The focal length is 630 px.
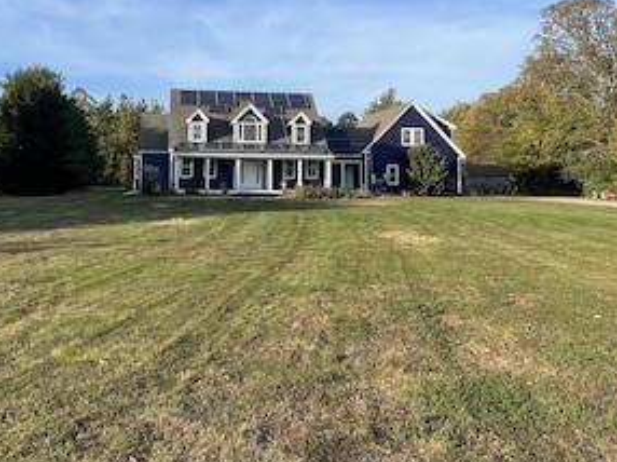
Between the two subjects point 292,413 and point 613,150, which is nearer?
point 292,413

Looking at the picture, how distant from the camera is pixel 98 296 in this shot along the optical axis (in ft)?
23.8

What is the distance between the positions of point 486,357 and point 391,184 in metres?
33.1

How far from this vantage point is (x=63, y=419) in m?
3.95

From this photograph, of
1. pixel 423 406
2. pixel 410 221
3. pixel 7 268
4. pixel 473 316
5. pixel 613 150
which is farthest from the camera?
pixel 613 150

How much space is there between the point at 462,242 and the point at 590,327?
688 centimetres

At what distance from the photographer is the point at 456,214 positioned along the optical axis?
21137 millimetres

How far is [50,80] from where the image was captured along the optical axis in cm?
3270

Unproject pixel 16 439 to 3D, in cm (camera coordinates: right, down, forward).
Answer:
(-165, 114, 366)

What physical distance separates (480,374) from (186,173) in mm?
32035

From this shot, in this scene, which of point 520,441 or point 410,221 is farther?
point 410,221

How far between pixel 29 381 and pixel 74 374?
0.31 metres

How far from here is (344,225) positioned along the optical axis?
16.9m

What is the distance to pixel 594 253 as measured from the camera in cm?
1226

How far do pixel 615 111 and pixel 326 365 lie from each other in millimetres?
38438

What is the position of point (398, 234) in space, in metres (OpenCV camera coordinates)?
(2.01, -0.02, 15.05)

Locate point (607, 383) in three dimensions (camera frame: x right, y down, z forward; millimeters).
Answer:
(2155, 1058, 5055)

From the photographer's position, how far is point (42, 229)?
46.0 ft

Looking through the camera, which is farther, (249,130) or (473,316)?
(249,130)

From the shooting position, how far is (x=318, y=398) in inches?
180

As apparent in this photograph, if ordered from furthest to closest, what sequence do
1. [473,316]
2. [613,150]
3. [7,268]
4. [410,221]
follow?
[613,150] → [410,221] → [7,268] → [473,316]

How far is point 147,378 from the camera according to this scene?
15.5 ft

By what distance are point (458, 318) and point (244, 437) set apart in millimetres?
3577
